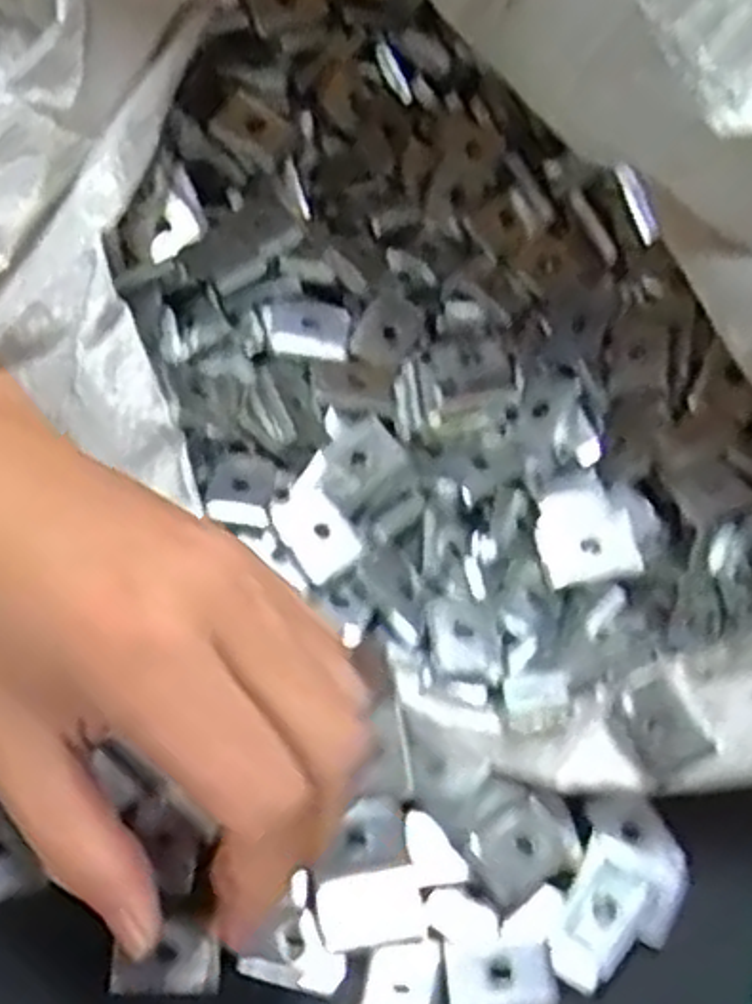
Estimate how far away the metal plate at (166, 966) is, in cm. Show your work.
Edges: (111, 958), (221, 958)
True size ≈ 2.9 cm
Apparent size = 221 − 111 = 110 px
Focal length ≈ 1090 px
Distance = focal length × true size / apparent size = 1090 × 2.9 / 110 = 28.7 cm
